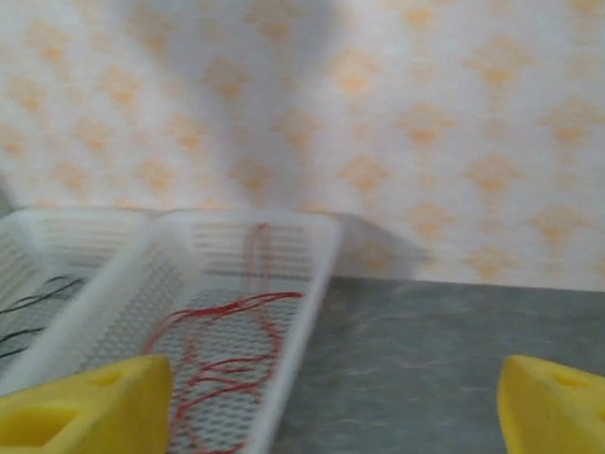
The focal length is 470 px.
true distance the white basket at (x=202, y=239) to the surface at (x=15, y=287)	31.0 cm
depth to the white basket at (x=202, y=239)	65.7 cm
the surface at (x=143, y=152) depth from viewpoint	62.2 cm
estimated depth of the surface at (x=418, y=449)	44.4 cm
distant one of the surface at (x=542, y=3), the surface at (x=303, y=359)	the surface at (x=303, y=359)
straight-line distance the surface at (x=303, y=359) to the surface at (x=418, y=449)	16.2 cm
